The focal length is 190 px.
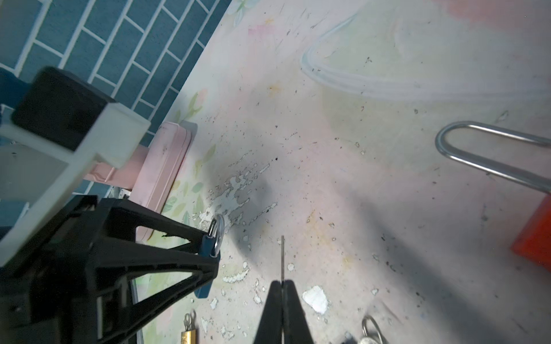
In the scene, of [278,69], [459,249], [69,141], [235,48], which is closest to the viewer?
[69,141]

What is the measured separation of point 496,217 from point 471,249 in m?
0.022

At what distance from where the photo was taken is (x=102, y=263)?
0.101 m

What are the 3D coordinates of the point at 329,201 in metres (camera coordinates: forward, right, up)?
(0.175, 0.044, -0.018)

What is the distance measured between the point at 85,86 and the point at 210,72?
328 millimetres

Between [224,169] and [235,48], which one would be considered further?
[235,48]

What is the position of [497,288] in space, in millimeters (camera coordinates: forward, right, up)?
(107, 120, -56)

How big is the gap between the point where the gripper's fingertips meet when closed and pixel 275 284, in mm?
6

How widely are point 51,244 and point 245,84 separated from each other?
10.72 inches

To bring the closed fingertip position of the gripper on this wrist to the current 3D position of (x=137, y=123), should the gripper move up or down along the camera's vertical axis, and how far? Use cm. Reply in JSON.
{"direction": "up", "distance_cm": 8.1}

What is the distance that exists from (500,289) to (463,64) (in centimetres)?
14.3

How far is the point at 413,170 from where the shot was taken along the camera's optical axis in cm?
14.4

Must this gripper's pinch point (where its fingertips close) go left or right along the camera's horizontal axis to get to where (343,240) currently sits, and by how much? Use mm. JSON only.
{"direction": "right", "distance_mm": 52}

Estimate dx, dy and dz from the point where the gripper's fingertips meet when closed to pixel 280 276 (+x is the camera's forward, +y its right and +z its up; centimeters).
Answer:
(8.7, 0.1, -3.4)

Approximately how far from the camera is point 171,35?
0.441 m

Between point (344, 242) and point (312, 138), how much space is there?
10.0 centimetres

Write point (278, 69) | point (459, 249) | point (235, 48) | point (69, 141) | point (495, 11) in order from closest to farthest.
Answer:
point (69, 141) → point (459, 249) → point (495, 11) → point (278, 69) → point (235, 48)

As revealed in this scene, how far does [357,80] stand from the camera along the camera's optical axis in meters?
0.192

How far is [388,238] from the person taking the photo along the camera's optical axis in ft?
0.466

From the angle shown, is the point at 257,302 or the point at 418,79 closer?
the point at 418,79

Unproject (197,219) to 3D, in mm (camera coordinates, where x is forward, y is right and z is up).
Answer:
(279, -120, -54)

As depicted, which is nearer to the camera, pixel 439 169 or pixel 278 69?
pixel 439 169

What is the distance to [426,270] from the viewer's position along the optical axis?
0.125 m

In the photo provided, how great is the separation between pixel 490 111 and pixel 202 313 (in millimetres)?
313

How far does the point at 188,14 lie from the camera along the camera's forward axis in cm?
44.0

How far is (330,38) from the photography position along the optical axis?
0.744 ft

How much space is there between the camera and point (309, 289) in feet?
0.537
